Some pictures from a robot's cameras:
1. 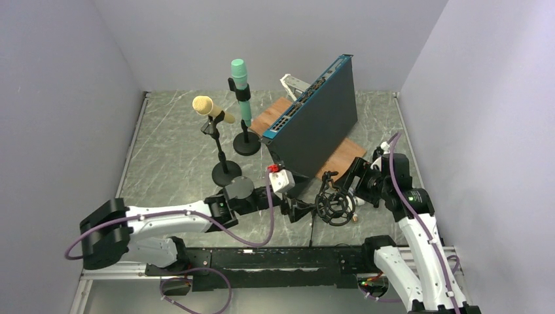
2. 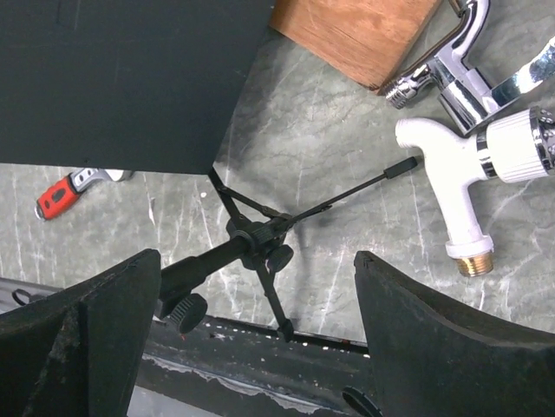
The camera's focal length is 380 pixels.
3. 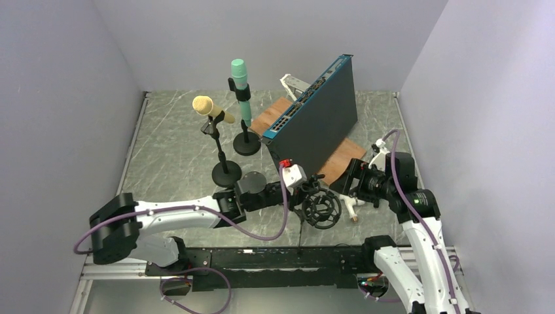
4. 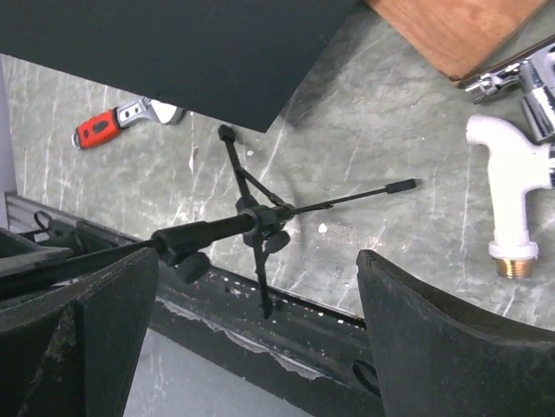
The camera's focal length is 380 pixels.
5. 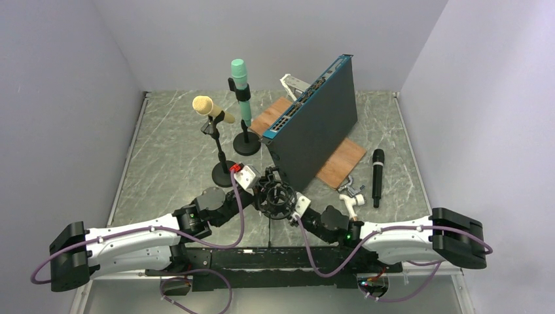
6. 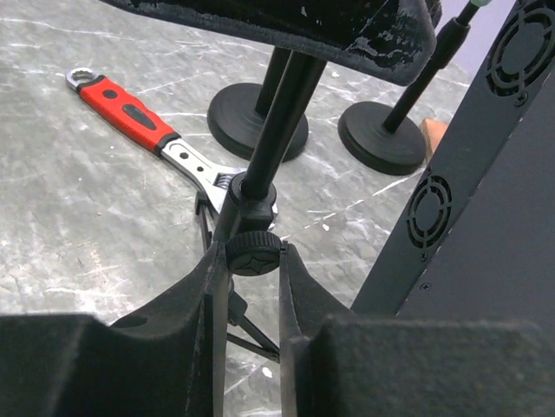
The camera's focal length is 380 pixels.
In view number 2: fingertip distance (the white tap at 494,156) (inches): 5.8
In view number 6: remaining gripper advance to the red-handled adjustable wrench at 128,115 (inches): 8.1
